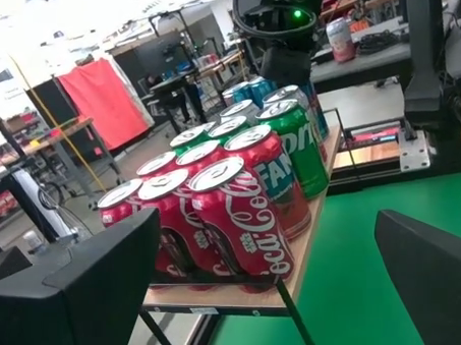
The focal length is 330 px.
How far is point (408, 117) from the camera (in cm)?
57.5
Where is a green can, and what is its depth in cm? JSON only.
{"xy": [284, 115], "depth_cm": 37.9}
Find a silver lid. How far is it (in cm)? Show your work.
Pixel: (160, 185)
Endpoints: (139, 194), (187, 176)
Apparent size = sqrt((187 - 139)^2 + (194 - 176)^2) = 51 px
Actual size: about 5.2 cm
Distance from the camera = focal length * actual size / apparent size = 330 * 5.2 / 51 = 33.6 cm
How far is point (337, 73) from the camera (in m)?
0.970
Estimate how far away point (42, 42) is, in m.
4.886
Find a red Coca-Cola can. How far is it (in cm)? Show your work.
Pixel: (232, 206)
Endpoints: (211, 165), (269, 274)
Apparent size = sqrt((269 - 211)^2 + (274 - 165)^2) = 123 px
Actual size: about 11.1 cm
Distance from the camera = focal length * actual size / apparent size = 330 * 11.1 / 123 = 29.8 cm
